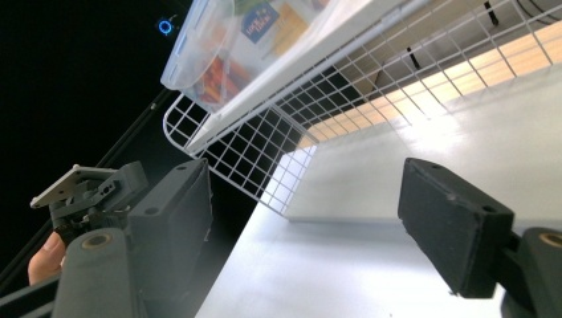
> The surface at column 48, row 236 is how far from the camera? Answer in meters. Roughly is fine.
1.05 m
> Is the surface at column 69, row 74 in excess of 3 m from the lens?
No
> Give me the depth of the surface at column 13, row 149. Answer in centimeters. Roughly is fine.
107 cm
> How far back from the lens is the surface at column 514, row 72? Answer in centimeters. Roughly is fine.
28 cm
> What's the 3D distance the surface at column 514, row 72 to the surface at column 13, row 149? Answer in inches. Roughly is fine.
57 in
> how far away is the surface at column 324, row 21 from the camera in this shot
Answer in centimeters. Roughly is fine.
16 cm
